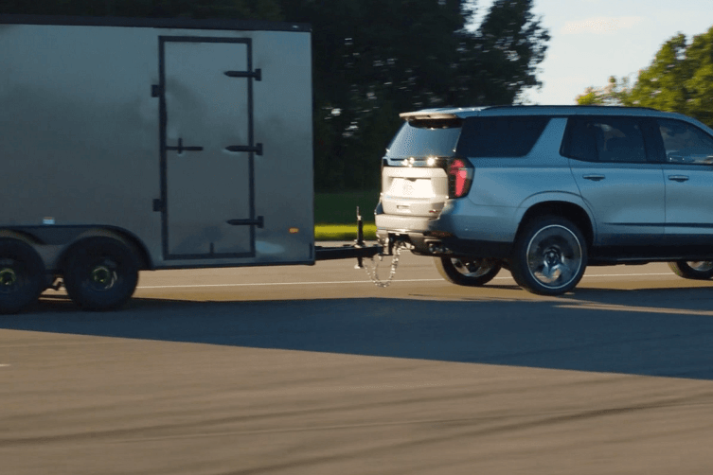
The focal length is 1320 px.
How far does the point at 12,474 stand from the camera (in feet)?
19.9

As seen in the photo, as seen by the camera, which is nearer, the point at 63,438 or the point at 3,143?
the point at 63,438

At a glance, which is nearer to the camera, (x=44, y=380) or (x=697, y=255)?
(x=44, y=380)

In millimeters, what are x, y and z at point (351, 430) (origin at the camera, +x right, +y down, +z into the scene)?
(-26, 1045, 7138)

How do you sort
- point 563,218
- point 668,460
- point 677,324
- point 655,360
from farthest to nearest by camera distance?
1. point 563,218
2. point 677,324
3. point 655,360
4. point 668,460

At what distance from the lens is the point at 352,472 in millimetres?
6137

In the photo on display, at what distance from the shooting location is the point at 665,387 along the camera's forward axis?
8501 mm

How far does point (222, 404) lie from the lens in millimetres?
7896

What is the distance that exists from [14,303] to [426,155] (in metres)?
4.57

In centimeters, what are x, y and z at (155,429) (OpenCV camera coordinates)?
(-109, 104, 715)

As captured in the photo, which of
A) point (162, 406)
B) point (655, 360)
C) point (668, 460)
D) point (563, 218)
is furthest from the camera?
point (563, 218)

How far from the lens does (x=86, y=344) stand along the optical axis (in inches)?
411

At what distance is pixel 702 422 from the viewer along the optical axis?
7337mm

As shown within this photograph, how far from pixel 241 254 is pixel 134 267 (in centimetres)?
108

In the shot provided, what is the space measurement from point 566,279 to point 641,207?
1193mm

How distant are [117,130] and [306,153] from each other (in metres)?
1.93

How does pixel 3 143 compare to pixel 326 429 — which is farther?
pixel 3 143

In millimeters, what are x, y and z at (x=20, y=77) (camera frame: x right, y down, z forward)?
(-3135, -1497, 12360)

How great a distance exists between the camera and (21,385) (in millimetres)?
8497

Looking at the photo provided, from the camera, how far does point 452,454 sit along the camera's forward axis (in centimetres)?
652

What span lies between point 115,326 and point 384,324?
93.4 inches

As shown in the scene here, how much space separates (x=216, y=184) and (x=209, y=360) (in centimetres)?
373

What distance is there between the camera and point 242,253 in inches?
519
